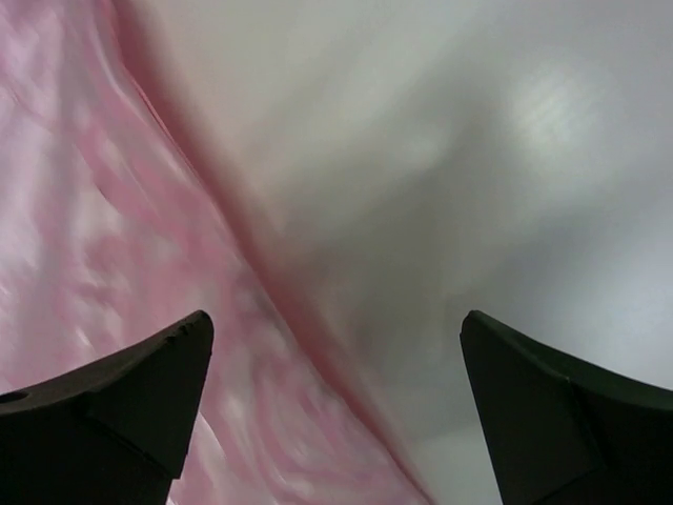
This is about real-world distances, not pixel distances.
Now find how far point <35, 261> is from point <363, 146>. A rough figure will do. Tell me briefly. Looks like 19 centimetres.
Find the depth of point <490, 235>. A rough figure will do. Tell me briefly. Point <490, 235> sits about 16 centimetres away.
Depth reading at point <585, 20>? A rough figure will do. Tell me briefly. Depth: 13 centimetres.
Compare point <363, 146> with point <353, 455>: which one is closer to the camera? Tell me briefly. The nearer one is point <363, 146>.
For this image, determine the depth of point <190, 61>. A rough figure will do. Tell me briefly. The depth is 18 centimetres.
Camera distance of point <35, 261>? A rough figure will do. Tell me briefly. Its depth is about 22 centimetres.
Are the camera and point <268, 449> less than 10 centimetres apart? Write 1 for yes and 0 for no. 0
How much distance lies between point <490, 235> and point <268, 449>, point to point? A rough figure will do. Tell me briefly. Estimated: 14 centimetres.
